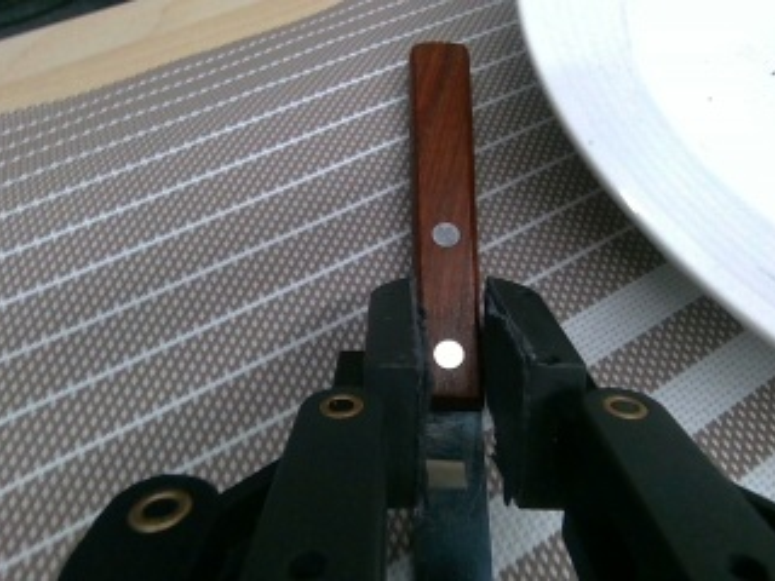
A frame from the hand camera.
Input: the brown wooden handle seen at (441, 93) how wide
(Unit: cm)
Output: ~1.1 cm.
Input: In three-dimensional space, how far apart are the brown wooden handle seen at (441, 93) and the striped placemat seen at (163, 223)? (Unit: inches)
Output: ~2.8 in.
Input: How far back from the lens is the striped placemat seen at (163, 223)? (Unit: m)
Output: ~0.124 m.
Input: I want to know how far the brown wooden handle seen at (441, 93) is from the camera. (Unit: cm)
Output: ~11.8 cm.
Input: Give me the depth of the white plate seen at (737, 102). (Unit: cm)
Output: ~14.0 cm.
